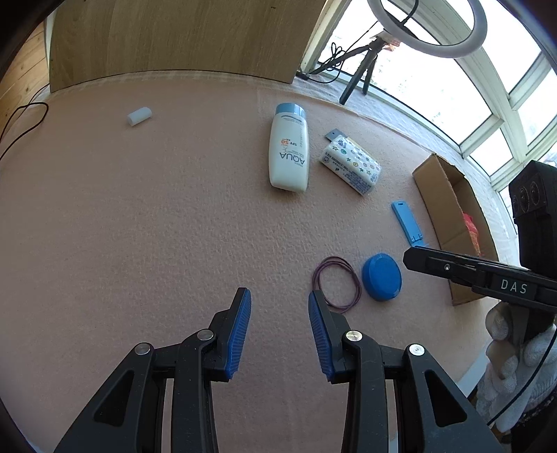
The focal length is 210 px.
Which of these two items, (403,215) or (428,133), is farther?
(428,133)

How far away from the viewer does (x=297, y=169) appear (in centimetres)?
20.2

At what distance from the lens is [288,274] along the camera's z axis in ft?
0.580

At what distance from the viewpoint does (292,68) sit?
31.4cm

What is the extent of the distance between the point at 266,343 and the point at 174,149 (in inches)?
8.04

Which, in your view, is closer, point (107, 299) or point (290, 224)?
point (107, 299)

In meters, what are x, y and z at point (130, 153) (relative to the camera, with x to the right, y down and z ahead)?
(-0.158, -0.089, 0.174)

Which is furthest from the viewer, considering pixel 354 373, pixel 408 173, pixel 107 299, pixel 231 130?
pixel 408 173

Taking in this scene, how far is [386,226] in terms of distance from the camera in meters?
0.244

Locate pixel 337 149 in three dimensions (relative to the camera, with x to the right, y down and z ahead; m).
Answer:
(0.068, -0.103, 0.232)

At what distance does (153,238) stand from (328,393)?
19.1 centimetres

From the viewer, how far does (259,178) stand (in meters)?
0.209

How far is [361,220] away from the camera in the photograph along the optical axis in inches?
9.16

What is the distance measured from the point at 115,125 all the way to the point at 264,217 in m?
0.226

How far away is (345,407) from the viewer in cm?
13.7

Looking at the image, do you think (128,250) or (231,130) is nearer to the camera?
(128,250)

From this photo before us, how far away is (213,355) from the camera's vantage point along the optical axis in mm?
68

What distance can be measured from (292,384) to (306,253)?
0.113 m

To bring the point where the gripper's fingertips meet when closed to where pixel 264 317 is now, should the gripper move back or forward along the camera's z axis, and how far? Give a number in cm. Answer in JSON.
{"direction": "forward", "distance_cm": 2.5}

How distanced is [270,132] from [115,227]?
8.16 inches

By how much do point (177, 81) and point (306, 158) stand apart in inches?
10.22

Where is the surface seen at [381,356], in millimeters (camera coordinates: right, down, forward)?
(37, 43, 63)

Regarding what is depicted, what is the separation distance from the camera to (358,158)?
0.784 feet

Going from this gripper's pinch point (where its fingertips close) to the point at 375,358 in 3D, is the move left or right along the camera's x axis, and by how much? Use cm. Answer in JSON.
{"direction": "right", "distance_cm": 3.4}

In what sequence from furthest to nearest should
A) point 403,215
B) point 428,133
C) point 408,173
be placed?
point 428,133
point 408,173
point 403,215

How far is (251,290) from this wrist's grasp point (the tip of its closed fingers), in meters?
0.038

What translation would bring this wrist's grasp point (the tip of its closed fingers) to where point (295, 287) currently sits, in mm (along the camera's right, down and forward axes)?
(13, 6, 43)
